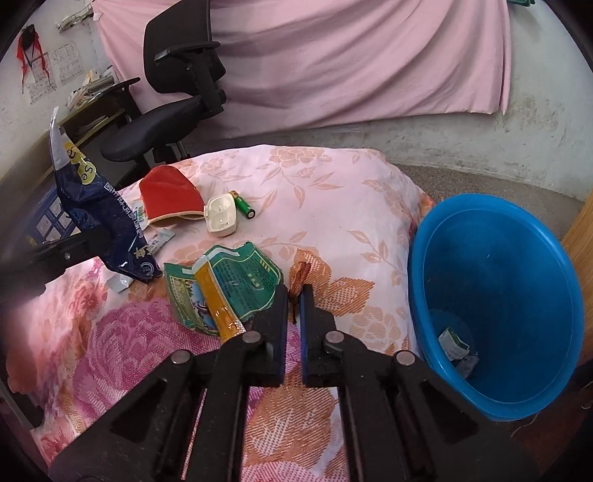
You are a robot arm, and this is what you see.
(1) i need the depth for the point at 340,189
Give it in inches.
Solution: Relative to the camera, the point at 340,189 sits at a depth of 8.2 inches.
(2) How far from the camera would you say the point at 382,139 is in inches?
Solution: The point at 382,139 is at a depth of 38.3 inches.
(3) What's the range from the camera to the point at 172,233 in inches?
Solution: From the viewpoint of this photo, the point at 172,233 is 8.0 inches away.
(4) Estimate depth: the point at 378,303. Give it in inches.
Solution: From where the picture was taken, the point at 378,303 is about 5.0 inches away.
